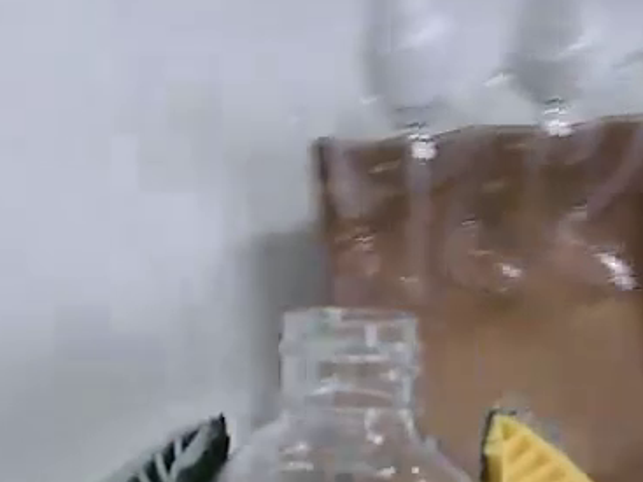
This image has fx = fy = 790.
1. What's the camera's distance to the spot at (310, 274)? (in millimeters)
The spot at (310, 274) sits about 298 millimeters away.
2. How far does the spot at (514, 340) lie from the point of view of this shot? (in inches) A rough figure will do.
About 11 inches.
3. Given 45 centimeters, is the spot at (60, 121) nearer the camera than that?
Yes.
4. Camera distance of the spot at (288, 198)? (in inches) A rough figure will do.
Around 12 inches.
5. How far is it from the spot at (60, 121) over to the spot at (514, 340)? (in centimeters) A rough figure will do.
It's about 20 centimeters.
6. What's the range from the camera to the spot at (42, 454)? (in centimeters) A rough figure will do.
Maybe 26 centimeters.
